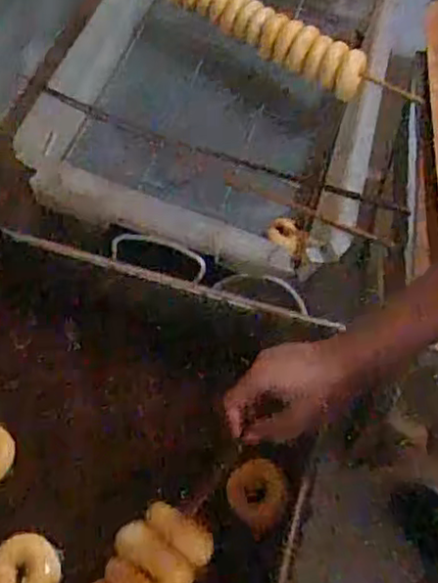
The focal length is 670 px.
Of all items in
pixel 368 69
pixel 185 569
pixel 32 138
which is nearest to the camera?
pixel 185 569

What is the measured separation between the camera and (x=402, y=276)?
106.3 cm

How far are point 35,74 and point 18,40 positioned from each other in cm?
7.5

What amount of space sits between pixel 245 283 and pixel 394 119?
381 millimetres

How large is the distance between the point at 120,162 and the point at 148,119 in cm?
8.2

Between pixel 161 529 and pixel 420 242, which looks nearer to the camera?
pixel 161 529

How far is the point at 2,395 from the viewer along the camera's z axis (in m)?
0.865

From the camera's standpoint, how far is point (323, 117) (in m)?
1.087

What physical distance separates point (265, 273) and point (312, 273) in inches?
2.78

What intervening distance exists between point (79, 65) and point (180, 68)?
0.177 m

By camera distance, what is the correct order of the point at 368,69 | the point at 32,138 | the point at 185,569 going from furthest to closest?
the point at 368,69, the point at 32,138, the point at 185,569

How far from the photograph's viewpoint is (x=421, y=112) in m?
1.085

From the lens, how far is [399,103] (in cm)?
106.6

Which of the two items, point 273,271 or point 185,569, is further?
point 273,271

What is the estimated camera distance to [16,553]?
30.71 inches

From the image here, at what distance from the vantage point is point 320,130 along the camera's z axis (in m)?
1.099

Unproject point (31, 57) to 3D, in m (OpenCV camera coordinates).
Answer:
(-0.271, -0.341, 0.928)

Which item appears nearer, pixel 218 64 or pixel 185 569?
pixel 185 569

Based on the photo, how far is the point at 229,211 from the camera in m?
1.082

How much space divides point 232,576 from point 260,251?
40.5cm

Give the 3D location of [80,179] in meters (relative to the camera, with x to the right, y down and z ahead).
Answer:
(-0.206, -0.169, 0.980)

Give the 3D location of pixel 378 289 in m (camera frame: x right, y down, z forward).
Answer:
(0.240, -0.008, 1.026)

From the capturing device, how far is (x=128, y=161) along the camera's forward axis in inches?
40.51
